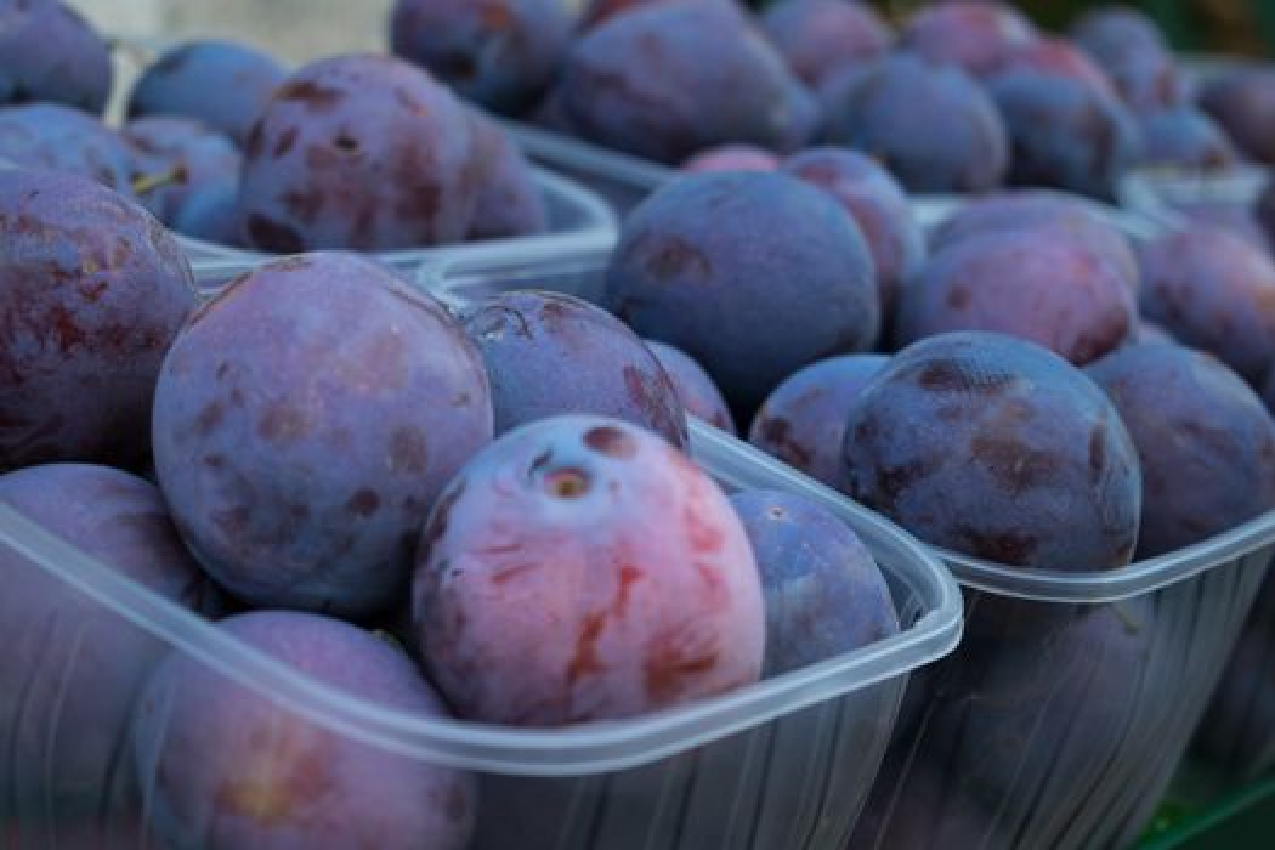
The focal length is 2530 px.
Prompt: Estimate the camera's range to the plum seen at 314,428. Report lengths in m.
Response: About 0.334 m.

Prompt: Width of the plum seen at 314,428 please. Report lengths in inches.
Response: Maybe 1.9 in.

